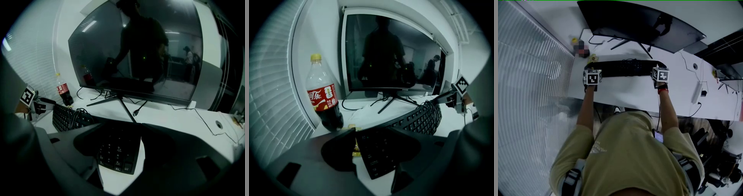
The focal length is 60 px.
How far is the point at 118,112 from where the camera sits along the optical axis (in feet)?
0.889

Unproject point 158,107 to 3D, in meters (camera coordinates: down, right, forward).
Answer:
(0.060, 0.182, 0.271)

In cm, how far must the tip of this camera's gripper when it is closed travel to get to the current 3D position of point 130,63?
15.6

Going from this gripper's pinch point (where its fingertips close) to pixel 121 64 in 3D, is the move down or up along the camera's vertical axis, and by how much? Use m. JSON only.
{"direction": "up", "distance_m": 0.150}

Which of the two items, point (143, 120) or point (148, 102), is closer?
point (143, 120)

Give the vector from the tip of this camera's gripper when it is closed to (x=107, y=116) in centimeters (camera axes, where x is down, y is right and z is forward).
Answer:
(4.2, -6.3, 14.6)

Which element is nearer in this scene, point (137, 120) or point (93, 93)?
point (137, 120)

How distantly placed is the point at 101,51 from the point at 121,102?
0.796 ft

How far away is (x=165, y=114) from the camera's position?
8.90 inches

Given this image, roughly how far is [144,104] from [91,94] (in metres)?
0.456

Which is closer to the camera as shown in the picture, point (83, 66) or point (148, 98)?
point (148, 98)

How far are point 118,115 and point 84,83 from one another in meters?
0.296

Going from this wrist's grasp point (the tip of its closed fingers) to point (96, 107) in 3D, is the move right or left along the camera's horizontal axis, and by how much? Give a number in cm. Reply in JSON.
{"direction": "left", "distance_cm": 15.3}

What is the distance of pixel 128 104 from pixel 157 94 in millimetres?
186

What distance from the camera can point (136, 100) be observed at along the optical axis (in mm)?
342

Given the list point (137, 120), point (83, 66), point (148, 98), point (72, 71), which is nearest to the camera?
point (148, 98)

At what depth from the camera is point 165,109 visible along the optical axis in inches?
9.85

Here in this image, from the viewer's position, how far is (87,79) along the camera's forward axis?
0.971 ft

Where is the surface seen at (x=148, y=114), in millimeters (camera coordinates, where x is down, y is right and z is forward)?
(83, 112, 243)

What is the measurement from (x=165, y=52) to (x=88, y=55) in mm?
281

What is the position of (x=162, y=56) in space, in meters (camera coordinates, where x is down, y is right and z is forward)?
(-0.094, 0.093, 0.105)

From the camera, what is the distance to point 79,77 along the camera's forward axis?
0.336m

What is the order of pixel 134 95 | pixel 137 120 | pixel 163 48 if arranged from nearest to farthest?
1. pixel 163 48
2. pixel 134 95
3. pixel 137 120

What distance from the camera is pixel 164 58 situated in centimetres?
10.6

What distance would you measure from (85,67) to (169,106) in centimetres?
48.6

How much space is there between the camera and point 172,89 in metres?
0.133

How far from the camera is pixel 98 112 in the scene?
0.911 feet
